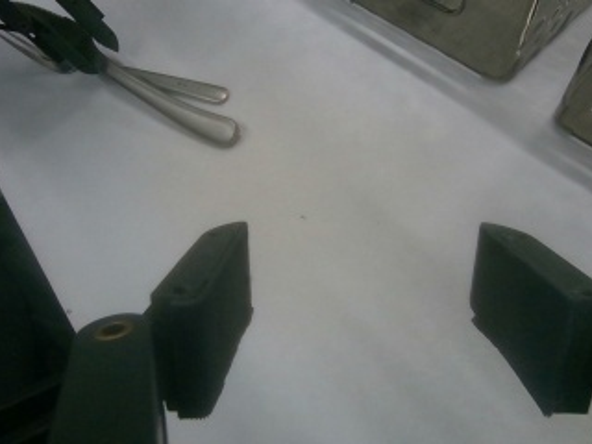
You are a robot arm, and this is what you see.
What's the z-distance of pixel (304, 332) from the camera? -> 192 mm.
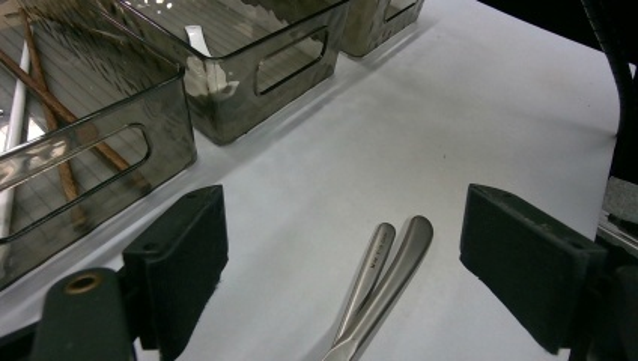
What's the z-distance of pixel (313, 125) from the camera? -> 280 mm.
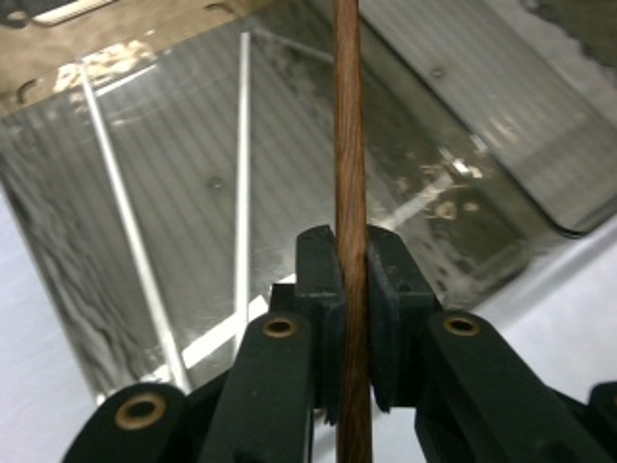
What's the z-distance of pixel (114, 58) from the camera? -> 271 mm.
